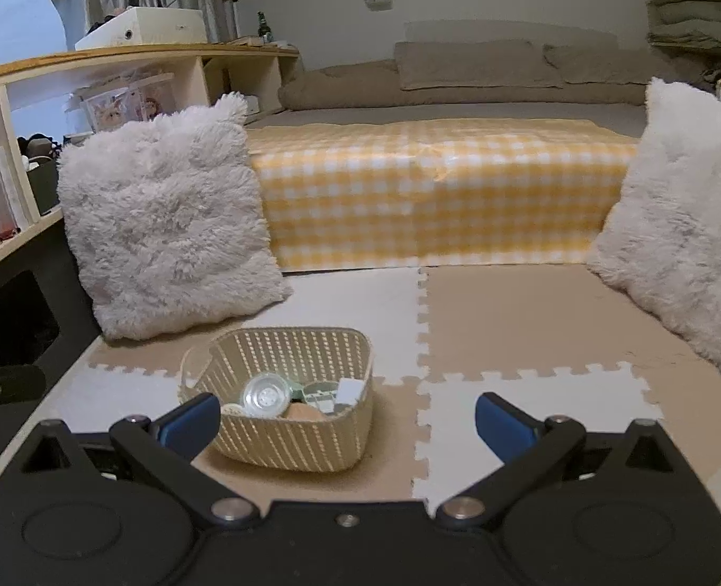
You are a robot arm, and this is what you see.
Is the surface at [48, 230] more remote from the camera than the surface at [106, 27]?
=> no
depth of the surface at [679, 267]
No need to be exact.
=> around 42 centimetres
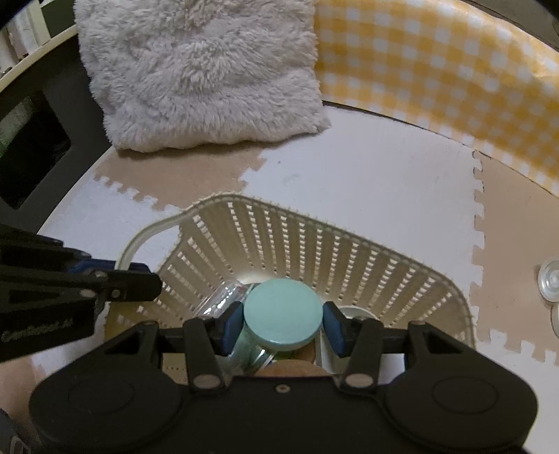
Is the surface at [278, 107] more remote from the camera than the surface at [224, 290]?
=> yes
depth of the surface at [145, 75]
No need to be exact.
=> around 24 centimetres
